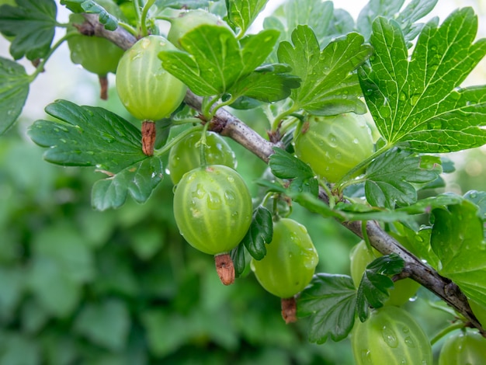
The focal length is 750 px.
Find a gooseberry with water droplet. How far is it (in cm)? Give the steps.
Position in the image: (286, 260)
Opposite edges: (276, 296), (297, 222)
Size in the image = sqrt((297 - 276)^2 + (296 - 222)^2) = 77 px
Real size: about 2.0 cm
Distance from the camera = focal length * real size / size in the image = 750 * 2.0 / 77 = 19.5 cm
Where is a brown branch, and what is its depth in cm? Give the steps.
Position in the image: (265, 154)
Opposite edges: (85, 14), (485, 331)
Size in the image = sqrt((485 - 85)^2 + (331 - 14)^2) = 510 px
Real size: about 12.7 cm
Distance from the camera = focal length * real size / size in the image = 750 * 12.7 / 510 = 18.7 cm
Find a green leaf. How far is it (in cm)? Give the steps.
Position in the image: (98, 151)
Opposite edges: (46, 111), (153, 189)
Size in the image = sqrt((153 - 46)^2 + (189 - 111)^2) = 132 px
Real size: about 3.1 cm
Distance from the camera = focal length * real size / size in the image = 750 * 3.1 / 132 = 17.6 cm
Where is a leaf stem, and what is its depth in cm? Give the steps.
Position in the image: (175, 140)
Opposite edges: (154, 154), (200, 126)
Size in the image = sqrt((200 - 154)^2 + (154 - 126)^2) = 54 px
Real size: about 1.4 cm
Distance from the camera = focal length * real size / size in the image = 750 * 1.4 / 54 = 19.4 cm
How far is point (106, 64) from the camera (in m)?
0.219
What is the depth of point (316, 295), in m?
0.202
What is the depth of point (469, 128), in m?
0.171
